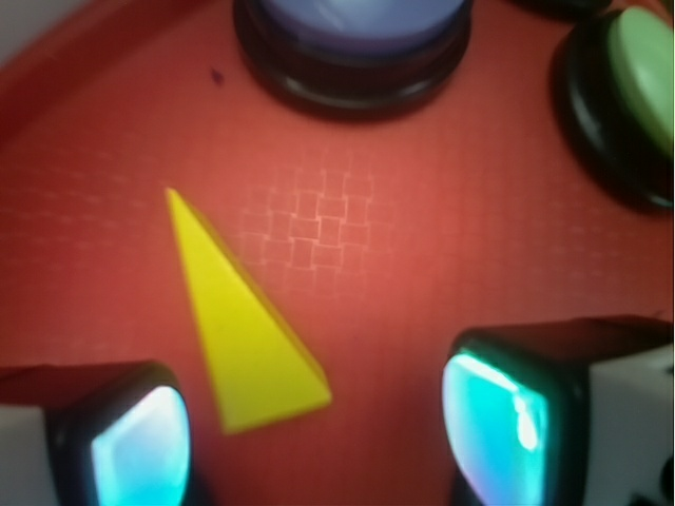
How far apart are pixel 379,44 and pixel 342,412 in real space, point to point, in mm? 112 millimeters
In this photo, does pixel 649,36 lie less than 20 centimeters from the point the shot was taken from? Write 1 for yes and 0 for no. 1
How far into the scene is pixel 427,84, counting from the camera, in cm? 11.6 centimeters
